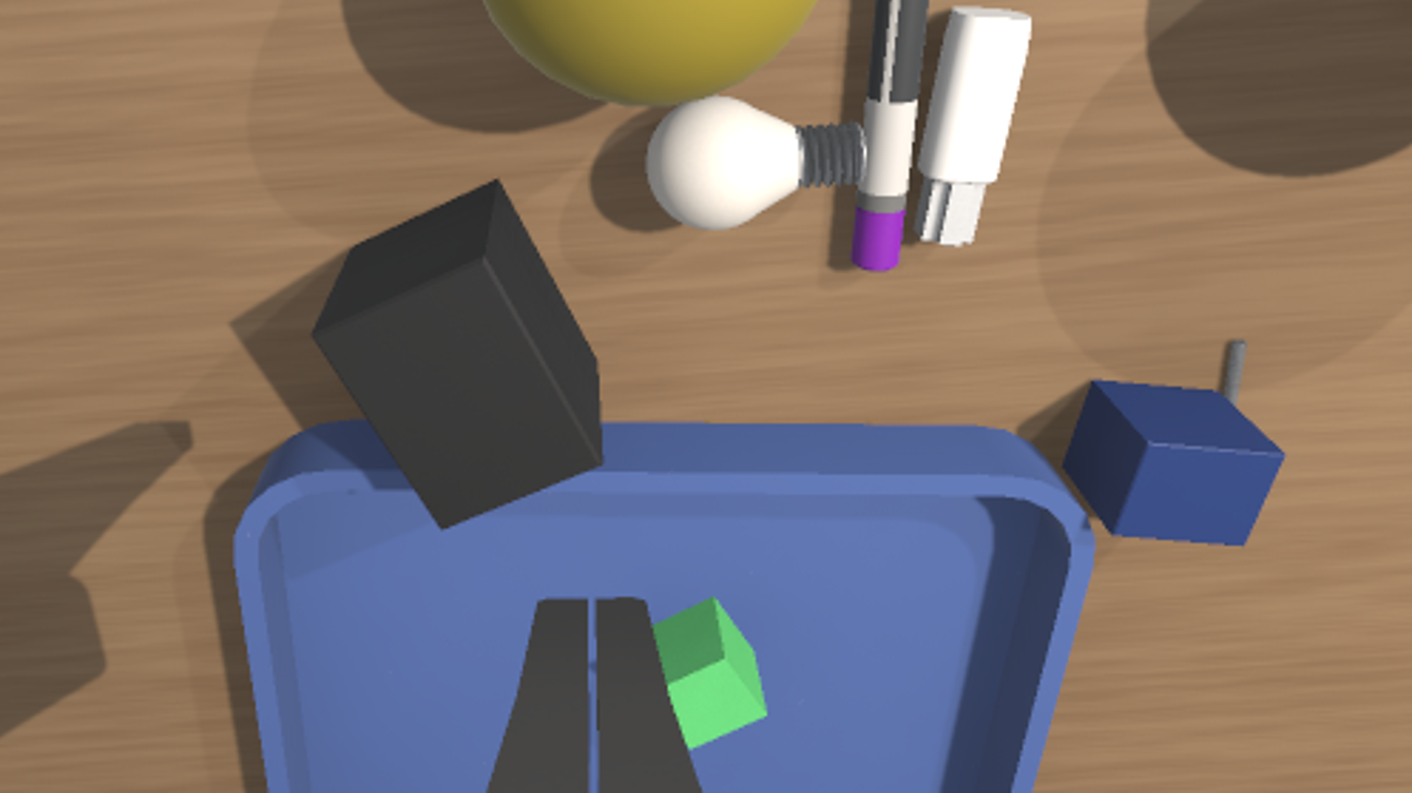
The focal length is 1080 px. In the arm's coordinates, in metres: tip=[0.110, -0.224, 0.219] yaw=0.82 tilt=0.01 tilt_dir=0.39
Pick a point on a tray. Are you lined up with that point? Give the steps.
Tray: pixel (813, 586)
Spot straight below the gripper: (579, 175)
Gap right in the image: about 0.063 m
Gap up in the image: about -0.119 m
Image right, in the arm's axes = (cos(yaw), sin(yaw)) = (cos(0.82), sin(0.82)) = (0.682, 0.731)
Image up, in the arm's axes = (-sin(yaw), cos(yaw)) = (-0.731, 0.682)
Move = gap right * image right + gap up * image up = 0.063 * (0.682, 0.731) + (-0.119) * (-0.731, 0.682) = (0.130, -0.035) m
Goal = tip + move = (0.110, -0.224) + (0.130, -0.035) = (0.240, -0.259) m
Distance to move = sqrt(0.130^2 + (-0.035)^2) = 0.135 m
Lined up (within 0.02 m)? 0.135 >= 0.02, so no
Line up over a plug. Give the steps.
Plug: pixel (970, 117)
Spot straight below the gripper: (579, 175)
Gap right in the image: about 0.083 m
Gap up in the image: about 0.016 m
Image right, in the arm's axes = (cos(yaw), sin(yaw)) = (cos(0.82), sin(0.82)) = (0.682, 0.731)
Image up, in the arm's axes = (-sin(yaw), cos(yaw)) = (-0.731, 0.682)
Move = gap right * image right + gap up * image up = 0.083 * (0.682, 0.731) + 0.016 * (-0.731, 0.682) = (0.045, 0.072) m
Goal = tip + move = (0.110, -0.224) + (0.045, 0.072) = (0.155, -0.152) m
Distance to move = sqrt(0.045^2 + 0.072^2) = 0.085 m
Already lined up (within 0.02 m)? 0.085 >= 0.02, so no
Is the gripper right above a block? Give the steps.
Block: pixel (464, 356)
Spot straight below the gripper: (579, 175)
Gap right in the image: about -0.023 m
Gap up in the image: about -0.022 m
Image right, in the arm's axes = (cos(yaw), sin(yaw)) = (cos(0.82), sin(0.82)) = (0.682, 0.731)
Image up, in the arm's axes = (-sin(yaw), cos(yaw)) = (-0.731, 0.682)
Move = gap right * image right + gap up * image up = -0.023 * (0.682, 0.731) + (-0.022) * (-0.731, 0.682) = (0.000, -0.032) m
Goal = tip + move = (0.110, -0.224) + (0.000, -0.032) = (0.110, -0.256) m
Distance to move = sqrt(0.000^2 + (-0.032)^2) = 0.032 m
Lined up (within 0.02 m)? 0.032 >= 0.02, so no
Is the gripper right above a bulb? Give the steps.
Bulb: pixel (742, 160)
Spot straight below the gripper: (579, 175)
Gap right in the image: about 0.033 m
Gap up in the image: about 0.012 m
Image right, in the arm's axes = (cos(yaw), sin(yaw)) = (cos(0.82), sin(0.82)) = (0.682, 0.731)
Image up, in the arm's axes = (-sin(yaw), cos(yaw)) = (-0.731, 0.682)
Move = gap right * image right + gap up * image up = 0.033 * (0.682, 0.731) + 0.012 * (-0.731, 0.682) = (0.014, 0.032) m
Goal = tip + move = (0.110, -0.224) + (0.014, 0.032) = (0.124, -0.192) m
Distance to move = sqrt(0.014^2 + 0.032^2) = 0.035 m
Lined up (within 0.02 m)? 0.035 >= 0.02, so no
